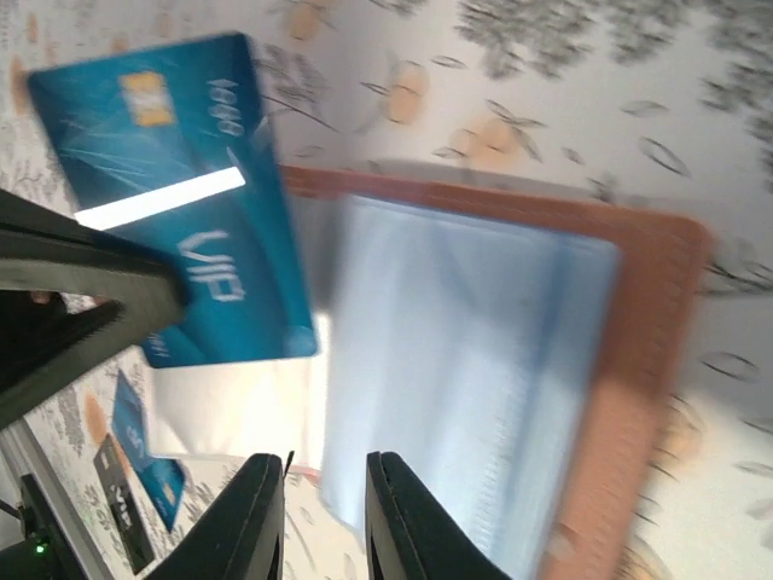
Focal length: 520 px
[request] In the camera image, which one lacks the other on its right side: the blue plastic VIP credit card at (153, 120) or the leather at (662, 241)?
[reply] the leather
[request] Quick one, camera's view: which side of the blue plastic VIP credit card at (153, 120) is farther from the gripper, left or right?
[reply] left
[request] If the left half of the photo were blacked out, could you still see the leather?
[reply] yes
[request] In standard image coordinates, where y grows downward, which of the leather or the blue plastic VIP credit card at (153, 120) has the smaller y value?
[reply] the blue plastic VIP credit card
